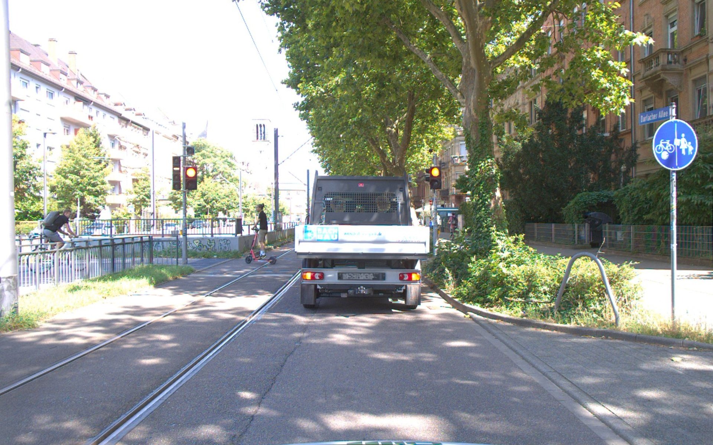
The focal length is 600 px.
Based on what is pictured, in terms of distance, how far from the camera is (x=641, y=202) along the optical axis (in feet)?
66.4

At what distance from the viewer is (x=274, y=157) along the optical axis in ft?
127

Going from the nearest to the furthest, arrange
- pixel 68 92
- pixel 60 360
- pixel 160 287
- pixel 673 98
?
1. pixel 60 360
2. pixel 160 287
3. pixel 673 98
4. pixel 68 92

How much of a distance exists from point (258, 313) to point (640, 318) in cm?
577

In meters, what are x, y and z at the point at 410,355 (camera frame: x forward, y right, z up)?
(6.79, 0.55, -1.48)

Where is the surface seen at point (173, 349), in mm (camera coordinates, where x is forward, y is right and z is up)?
(6987, -2194, -1456)

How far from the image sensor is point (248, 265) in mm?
19769

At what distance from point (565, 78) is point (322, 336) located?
33.1 feet

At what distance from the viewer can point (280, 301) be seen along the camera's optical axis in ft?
36.2

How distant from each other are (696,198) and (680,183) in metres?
0.85

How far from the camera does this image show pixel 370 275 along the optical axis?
9.61 metres

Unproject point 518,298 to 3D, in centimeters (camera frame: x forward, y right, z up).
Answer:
(925, 241, -117)

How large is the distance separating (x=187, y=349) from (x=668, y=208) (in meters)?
16.0

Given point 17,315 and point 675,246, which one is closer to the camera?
point 17,315

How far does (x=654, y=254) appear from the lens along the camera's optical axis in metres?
18.3

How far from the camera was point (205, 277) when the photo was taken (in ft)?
51.8

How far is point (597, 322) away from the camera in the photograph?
7984mm

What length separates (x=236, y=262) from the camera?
21.1m

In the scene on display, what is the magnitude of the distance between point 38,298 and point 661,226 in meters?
17.6

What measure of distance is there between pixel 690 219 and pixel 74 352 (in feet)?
53.3

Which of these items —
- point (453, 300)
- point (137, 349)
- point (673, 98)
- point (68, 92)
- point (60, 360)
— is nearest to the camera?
point (60, 360)

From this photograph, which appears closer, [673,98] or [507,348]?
[507,348]

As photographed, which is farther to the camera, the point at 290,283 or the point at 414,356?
the point at 290,283
